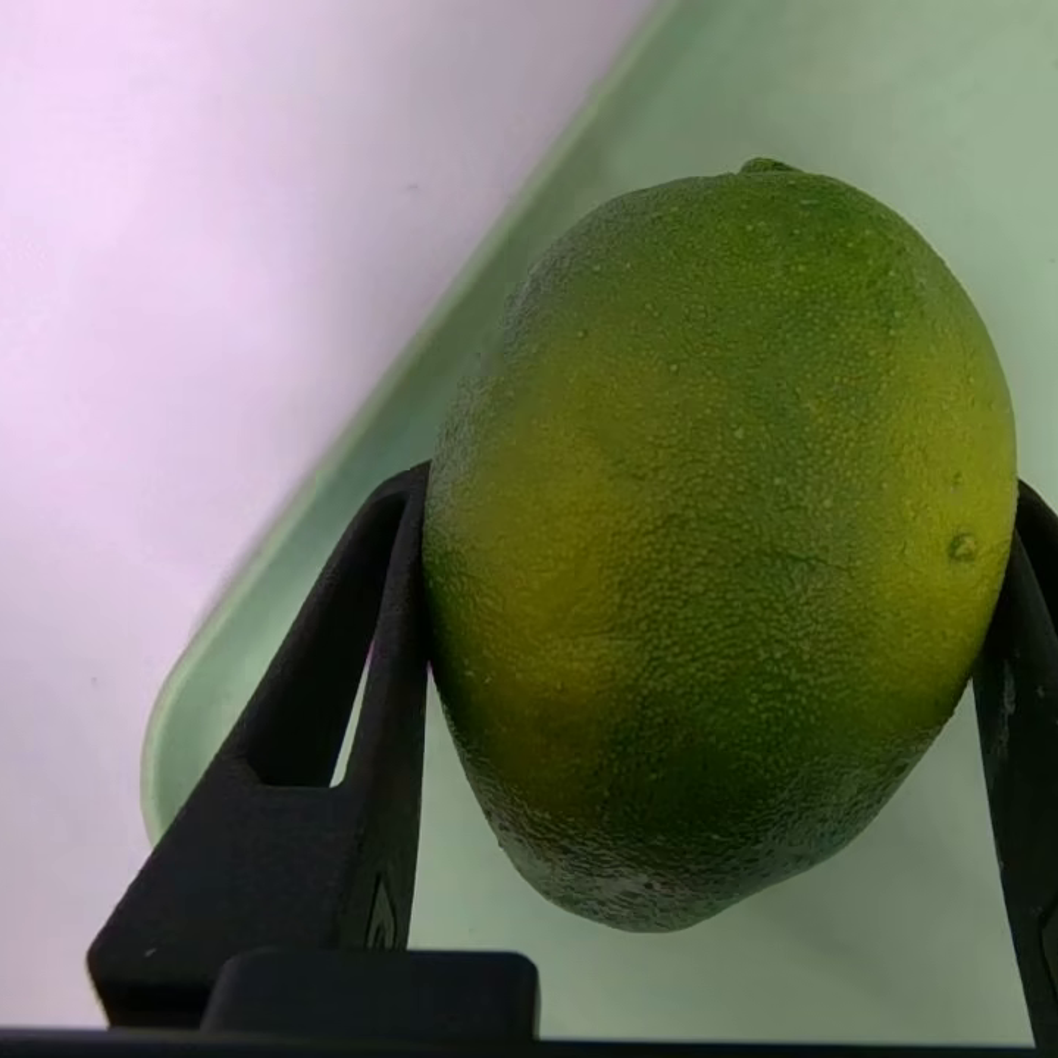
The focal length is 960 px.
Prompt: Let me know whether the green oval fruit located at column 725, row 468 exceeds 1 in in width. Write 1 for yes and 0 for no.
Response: 1

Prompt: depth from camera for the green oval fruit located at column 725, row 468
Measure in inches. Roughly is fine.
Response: 3 in.

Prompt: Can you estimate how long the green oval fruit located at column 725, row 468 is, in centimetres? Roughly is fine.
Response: 9 cm.

